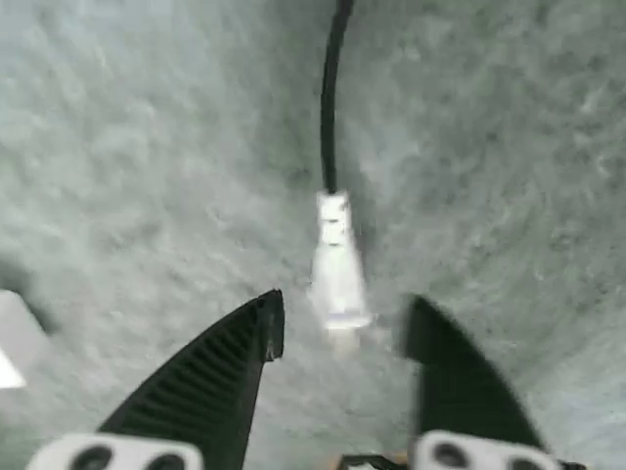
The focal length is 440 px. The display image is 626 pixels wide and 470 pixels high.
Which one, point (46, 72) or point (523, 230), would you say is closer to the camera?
point (46, 72)

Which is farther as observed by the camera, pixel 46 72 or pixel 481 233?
pixel 481 233

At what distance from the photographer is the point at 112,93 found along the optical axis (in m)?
0.13

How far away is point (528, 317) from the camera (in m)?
0.17

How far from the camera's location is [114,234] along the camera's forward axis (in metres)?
0.15

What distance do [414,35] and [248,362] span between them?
9.6 cm

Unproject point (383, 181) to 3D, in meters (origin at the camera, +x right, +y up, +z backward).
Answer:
(0.020, 0.017, -0.141)

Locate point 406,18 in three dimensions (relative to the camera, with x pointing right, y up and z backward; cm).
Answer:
(2.3, 5.9, -11.9)

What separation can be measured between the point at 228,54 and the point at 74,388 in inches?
5.97

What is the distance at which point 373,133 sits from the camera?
13.4 centimetres

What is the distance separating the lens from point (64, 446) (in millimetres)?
72

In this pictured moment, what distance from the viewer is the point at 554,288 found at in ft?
0.54

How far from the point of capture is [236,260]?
0.15 m

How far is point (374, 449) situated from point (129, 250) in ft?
0.48

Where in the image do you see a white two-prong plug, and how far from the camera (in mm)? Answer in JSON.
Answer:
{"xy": [337, 261], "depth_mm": 145}

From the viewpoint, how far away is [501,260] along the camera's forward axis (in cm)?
15.8

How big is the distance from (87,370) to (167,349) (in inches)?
1.42

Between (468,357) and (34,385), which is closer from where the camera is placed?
(468,357)
